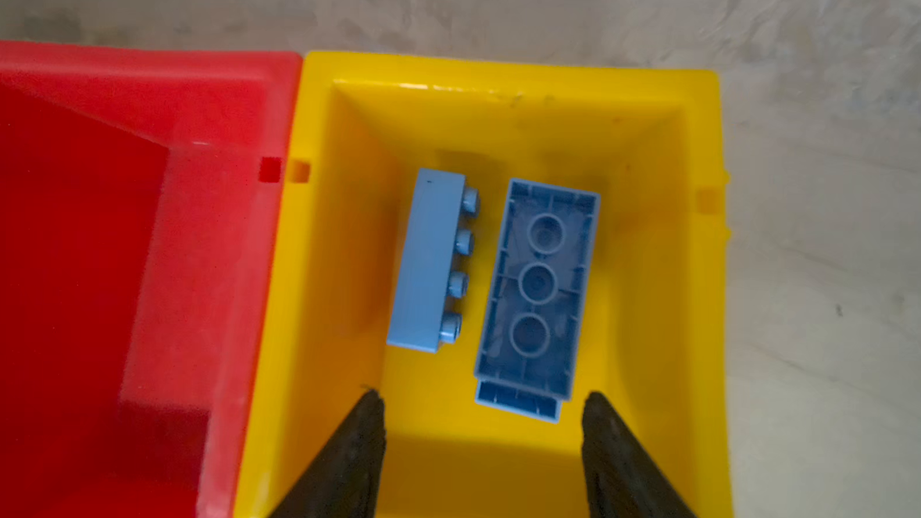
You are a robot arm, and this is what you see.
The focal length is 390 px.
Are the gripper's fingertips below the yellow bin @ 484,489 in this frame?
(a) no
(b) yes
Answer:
(a)
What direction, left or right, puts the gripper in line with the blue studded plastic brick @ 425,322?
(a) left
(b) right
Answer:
(a)
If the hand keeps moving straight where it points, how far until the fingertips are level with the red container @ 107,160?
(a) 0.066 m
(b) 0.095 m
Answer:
(b)
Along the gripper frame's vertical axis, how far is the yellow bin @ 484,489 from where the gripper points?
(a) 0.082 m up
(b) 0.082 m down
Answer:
(b)
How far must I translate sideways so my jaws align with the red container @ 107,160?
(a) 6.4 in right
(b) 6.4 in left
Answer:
(b)
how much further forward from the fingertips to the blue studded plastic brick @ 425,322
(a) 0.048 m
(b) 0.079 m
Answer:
(a)
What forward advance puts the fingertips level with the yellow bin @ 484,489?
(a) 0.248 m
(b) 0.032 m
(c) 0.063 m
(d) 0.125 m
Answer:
(b)
